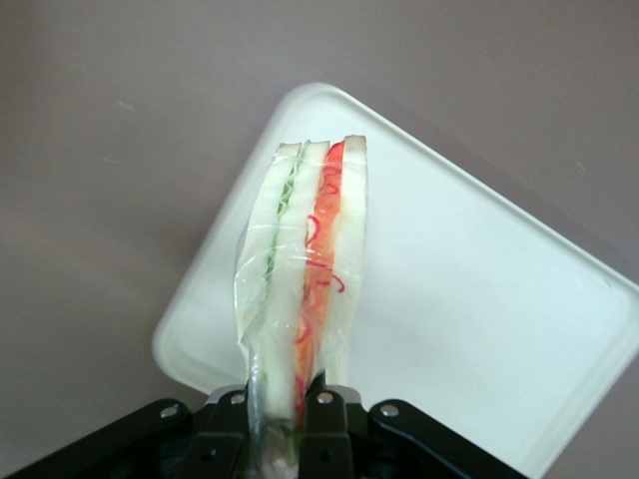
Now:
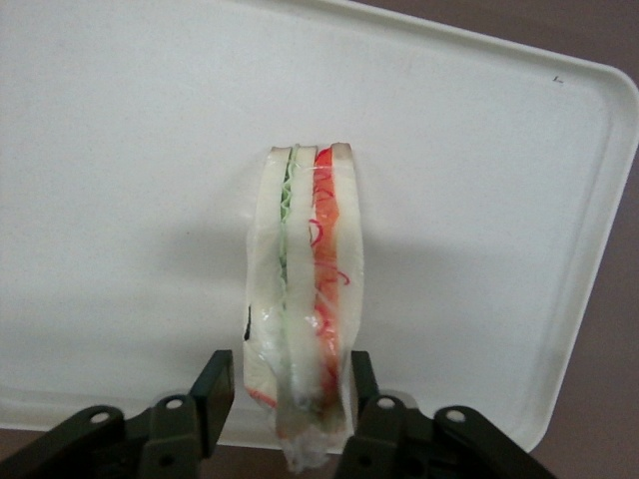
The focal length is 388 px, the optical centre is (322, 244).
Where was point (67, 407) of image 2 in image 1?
[216, 381]
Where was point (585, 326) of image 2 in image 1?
[567, 446]
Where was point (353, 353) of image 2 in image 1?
on the gripper
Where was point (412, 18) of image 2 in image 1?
[537, 220]
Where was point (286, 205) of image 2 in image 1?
moved
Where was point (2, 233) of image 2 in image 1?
[232, 257]
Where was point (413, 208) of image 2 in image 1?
[489, 331]
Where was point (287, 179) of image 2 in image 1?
moved
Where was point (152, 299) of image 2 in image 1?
hidden
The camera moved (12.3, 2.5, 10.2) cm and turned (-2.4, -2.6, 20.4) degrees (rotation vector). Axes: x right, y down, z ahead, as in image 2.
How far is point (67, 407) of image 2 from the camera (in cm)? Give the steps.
Same point in image 1: (216, 381)
Lens distortion: small
With the camera's turn undone = (216, 381) rotated by (2.4, 2.6, -20.4) degrees = (286, 387)
Disparity in x = 286 − 67 = 219 px
Pixels from centre = 286 − 322 = -36 px
Depth = (focal length × move right − pixels from centre × move ahead) ÷ disparity = (388 × 12.3 − (-36) × 10.2) ÷ 219 = (4772.4 − (-367.2)) ÷ 219 = 5139.6 ÷ 219 = 23.5 cm
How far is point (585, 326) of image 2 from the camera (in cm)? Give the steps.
Same point in image 1: (567, 446)
Lens distortion: small
With the camera's turn undone = (567, 446) rotated by (2.4, 2.6, -20.4) degrees = (642, 331)
Disparity in x = 642 − 585 = 57 px
Pixels from centre = 642 − 322 = 320 px
Depth = (focal length × move right − pixels from centre × move ahead) ÷ disparity = (388 × 12.3 − 320 × 10.2) ÷ 57 = (4772.4 − 3264) ÷ 57 = 1508.4 ÷ 57 = 26.5 cm
